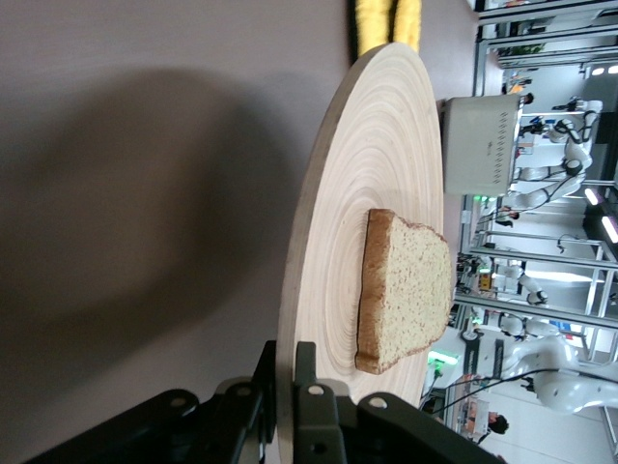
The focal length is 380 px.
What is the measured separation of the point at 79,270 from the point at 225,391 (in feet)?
0.316

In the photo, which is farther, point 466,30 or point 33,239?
point 466,30

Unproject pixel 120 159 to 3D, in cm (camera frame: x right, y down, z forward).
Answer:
(-9.2, -3.7, 17.8)

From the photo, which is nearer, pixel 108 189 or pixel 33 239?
pixel 33 239

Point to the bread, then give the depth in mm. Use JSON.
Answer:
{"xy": [406, 290], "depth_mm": 271}

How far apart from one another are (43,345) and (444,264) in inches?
11.09

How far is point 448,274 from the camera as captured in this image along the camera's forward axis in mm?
329

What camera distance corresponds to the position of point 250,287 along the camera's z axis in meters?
0.286

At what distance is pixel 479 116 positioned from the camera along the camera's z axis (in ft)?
2.937

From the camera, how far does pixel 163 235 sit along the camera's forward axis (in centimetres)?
20.7

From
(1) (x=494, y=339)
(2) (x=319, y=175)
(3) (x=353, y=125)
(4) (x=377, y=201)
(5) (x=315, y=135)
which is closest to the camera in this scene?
(2) (x=319, y=175)

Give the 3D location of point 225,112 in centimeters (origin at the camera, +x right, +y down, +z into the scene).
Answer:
(-5.6, -7.9, 24.0)

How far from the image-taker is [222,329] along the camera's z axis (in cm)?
26.2

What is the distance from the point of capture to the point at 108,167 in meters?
0.174

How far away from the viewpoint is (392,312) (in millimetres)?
258

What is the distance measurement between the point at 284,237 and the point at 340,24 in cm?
22.7

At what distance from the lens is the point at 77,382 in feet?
0.562
